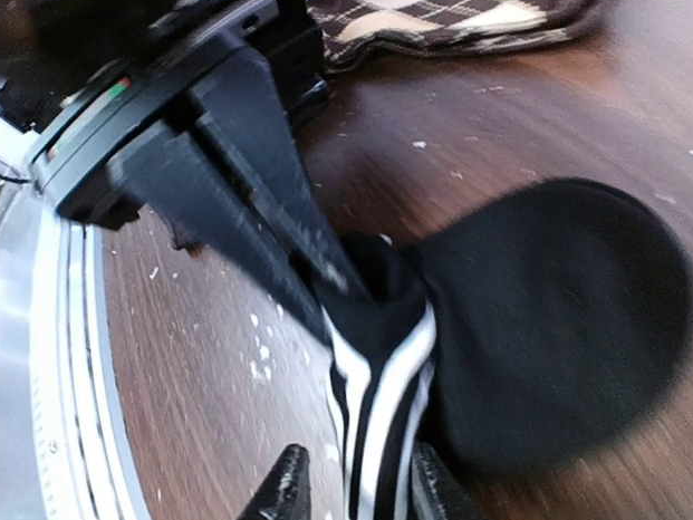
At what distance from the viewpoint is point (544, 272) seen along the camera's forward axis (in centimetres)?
9.6

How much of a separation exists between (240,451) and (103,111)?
12.4cm

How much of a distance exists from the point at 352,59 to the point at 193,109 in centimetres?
11.7

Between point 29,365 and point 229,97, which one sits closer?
point 229,97

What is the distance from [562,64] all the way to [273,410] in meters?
0.178

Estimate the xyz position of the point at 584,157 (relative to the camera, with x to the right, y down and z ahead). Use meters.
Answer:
(0.081, -0.035, 0.108)

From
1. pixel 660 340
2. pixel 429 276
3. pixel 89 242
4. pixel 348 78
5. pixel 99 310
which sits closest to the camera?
pixel 660 340

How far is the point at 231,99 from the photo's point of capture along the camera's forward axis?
8.3cm

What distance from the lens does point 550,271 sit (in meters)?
0.095

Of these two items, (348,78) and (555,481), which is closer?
(555,481)

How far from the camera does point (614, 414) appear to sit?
0.075 metres

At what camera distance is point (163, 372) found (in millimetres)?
163

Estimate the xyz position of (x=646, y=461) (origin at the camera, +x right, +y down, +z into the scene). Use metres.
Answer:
(0.080, 0.054, 0.069)

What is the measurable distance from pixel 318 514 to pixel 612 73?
0.196 meters

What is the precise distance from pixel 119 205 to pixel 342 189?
0.086m

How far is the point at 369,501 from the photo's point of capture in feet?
0.249

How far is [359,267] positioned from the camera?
0.357ft

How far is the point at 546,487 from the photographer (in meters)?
0.080

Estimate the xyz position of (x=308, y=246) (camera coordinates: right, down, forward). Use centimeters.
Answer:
(-0.9, -0.3, 9.4)

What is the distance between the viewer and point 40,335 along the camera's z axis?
252mm

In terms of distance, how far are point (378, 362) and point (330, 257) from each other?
2.9cm

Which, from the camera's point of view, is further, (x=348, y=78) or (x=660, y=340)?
(x=348, y=78)

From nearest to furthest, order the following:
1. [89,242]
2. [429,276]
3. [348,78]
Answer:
[429,276]
[348,78]
[89,242]
